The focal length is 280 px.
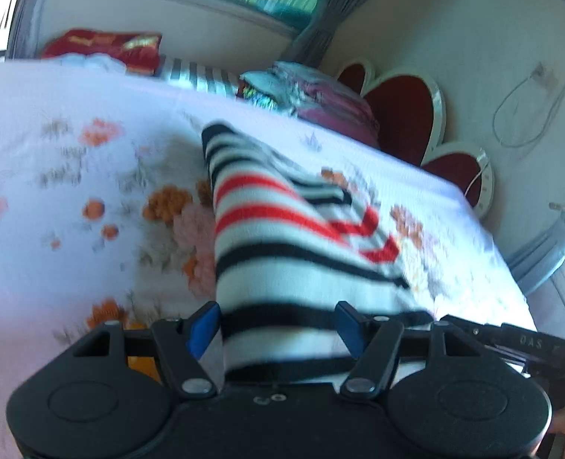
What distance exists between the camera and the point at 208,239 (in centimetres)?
24.1

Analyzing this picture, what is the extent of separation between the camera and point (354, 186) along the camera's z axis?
18.17 inches

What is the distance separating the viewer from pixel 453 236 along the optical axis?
0.554 meters

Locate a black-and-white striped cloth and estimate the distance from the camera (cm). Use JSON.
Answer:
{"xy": [197, 78], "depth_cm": 124.8}

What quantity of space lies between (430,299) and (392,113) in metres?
1.283

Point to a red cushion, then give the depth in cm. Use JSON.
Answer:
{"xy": [111, 48], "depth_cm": 91.0}

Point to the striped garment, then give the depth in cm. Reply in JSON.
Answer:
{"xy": [286, 249], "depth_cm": 16.8}

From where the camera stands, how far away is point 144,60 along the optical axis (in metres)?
0.986

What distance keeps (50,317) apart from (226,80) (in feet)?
5.211

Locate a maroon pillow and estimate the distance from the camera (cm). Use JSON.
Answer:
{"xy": [334, 108], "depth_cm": 98.8}

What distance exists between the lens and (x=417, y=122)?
46.95 inches

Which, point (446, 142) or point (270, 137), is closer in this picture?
point (270, 137)

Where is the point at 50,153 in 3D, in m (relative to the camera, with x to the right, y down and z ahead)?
(-0.239, -0.082, 0.202)

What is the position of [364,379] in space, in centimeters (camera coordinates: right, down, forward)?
(2.1, 3.8, 6.0)

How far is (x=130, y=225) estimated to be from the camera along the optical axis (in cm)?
20.7

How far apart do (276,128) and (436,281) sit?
37.5 centimetres

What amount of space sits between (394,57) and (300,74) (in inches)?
33.42

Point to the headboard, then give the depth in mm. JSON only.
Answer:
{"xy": [401, 111], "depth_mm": 1280}

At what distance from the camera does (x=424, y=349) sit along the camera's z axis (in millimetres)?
84

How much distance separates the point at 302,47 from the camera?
4.970 feet

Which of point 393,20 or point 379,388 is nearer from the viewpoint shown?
point 379,388

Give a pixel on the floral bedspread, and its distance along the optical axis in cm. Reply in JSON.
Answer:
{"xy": [81, 175], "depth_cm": 21.0}

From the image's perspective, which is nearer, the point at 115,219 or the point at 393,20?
the point at 115,219
